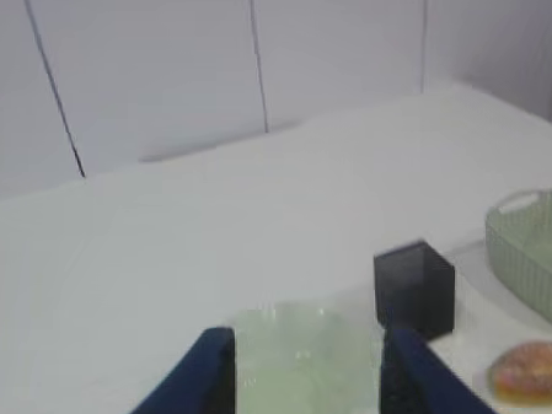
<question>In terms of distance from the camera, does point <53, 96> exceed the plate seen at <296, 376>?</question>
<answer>yes</answer>
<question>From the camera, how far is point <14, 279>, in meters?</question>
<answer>It's about 0.96 meters away.</answer>
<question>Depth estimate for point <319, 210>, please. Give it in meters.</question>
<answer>It's about 1.02 meters away.</answer>
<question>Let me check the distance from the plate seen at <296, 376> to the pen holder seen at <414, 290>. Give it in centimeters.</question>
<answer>approx 17 centimeters</answer>
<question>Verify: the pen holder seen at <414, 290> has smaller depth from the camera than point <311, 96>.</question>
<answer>yes</answer>
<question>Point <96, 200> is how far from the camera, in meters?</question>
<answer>Its depth is about 1.14 meters.</answer>
